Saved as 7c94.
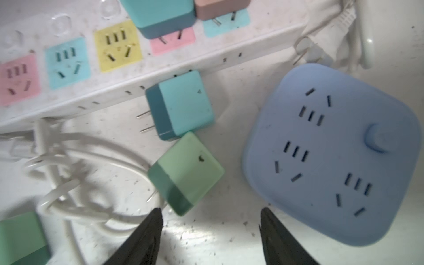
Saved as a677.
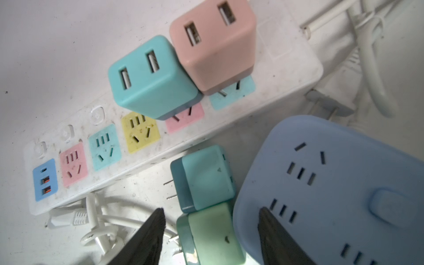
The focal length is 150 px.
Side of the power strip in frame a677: right.
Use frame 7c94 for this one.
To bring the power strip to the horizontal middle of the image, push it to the right.
